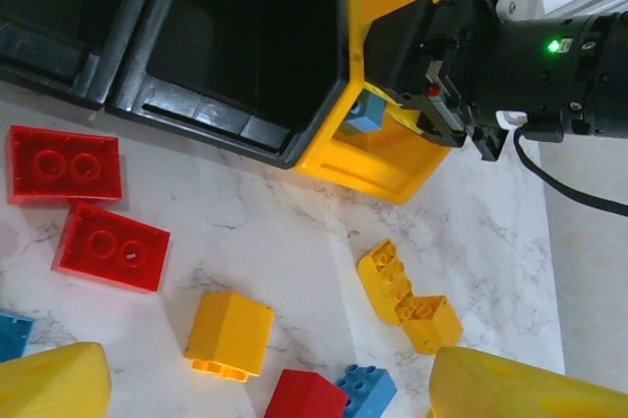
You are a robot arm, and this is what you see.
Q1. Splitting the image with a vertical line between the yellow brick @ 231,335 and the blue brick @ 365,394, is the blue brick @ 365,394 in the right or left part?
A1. right

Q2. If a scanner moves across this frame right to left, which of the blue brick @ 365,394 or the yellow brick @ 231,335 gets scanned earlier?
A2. the blue brick

